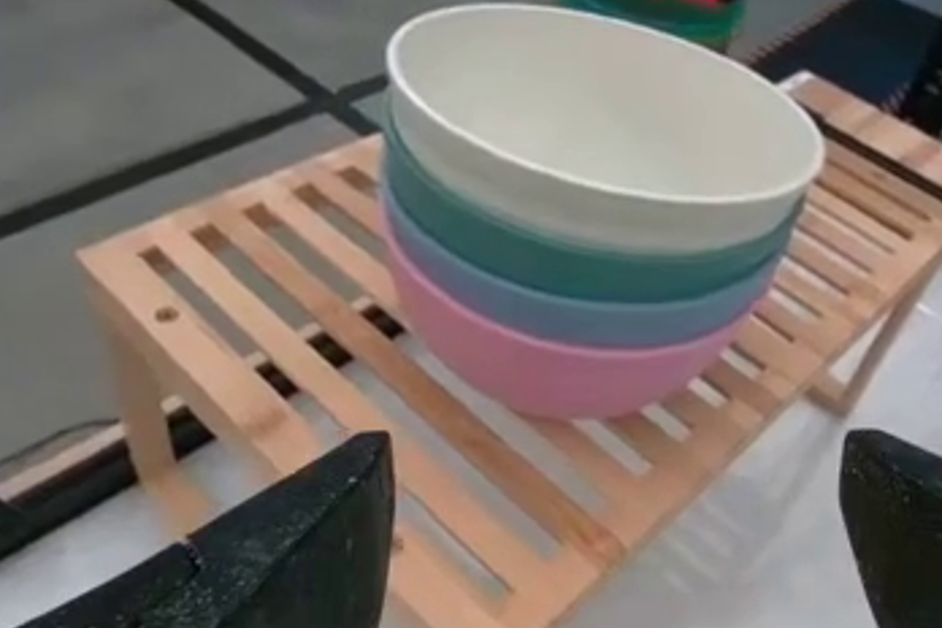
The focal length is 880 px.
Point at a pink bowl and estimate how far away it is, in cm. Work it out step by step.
Position in the image: (553, 380)
Edges: (401, 311), (695, 375)
Span in the image = sqrt((695 - 401)**2 + (375 - 311)**2) = 301 px
True span ~ 10.7 cm
Depth = focal length * true span / span in the image = 880 * 10.7 / 301 = 31.3 cm
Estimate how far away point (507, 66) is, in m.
0.346
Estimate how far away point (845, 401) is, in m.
0.628
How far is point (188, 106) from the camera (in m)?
2.321
